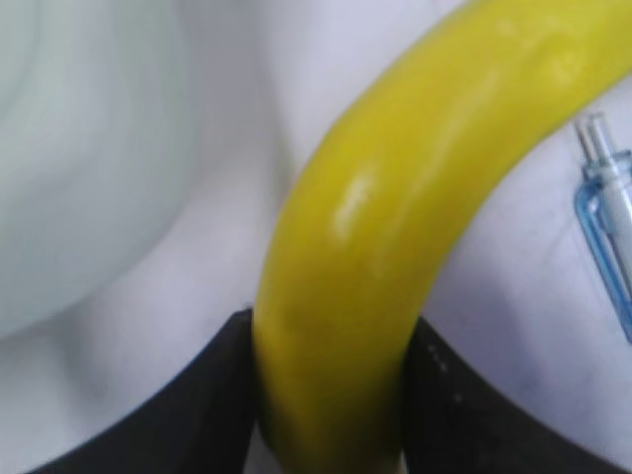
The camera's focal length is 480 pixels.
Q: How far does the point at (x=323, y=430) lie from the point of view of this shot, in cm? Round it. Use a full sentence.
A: Measured from the camera, the point at (x=323, y=430) is 10 cm away.
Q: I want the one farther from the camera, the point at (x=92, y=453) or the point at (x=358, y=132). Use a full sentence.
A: From the camera's viewpoint, the farther of the point at (x=92, y=453) and the point at (x=358, y=132) is the point at (x=358, y=132).
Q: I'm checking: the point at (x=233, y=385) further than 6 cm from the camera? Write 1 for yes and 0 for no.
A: 1
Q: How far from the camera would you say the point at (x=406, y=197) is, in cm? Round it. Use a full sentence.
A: Looking through the camera, the point at (x=406, y=197) is about 9 cm away.
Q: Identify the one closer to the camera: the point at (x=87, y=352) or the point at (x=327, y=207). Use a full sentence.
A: Between the point at (x=327, y=207) and the point at (x=87, y=352), the nearer to the camera turns out to be the point at (x=327, y=207).
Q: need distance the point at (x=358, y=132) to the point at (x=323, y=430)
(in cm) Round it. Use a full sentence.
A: Going straight from the point at (x=358, y=132) to the point at (x=323, y=430) covers 6 cm.
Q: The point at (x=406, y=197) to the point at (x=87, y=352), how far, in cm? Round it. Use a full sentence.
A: Measured point to point, the point at (x=406, y=197) and the point at (x=87, y=352) are 9 cm apart.
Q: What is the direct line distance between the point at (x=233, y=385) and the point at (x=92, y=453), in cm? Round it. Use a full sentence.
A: The straight-line distance between the point at (x=233, y=385) and the point at (x=92, y=453) is 3 cm.
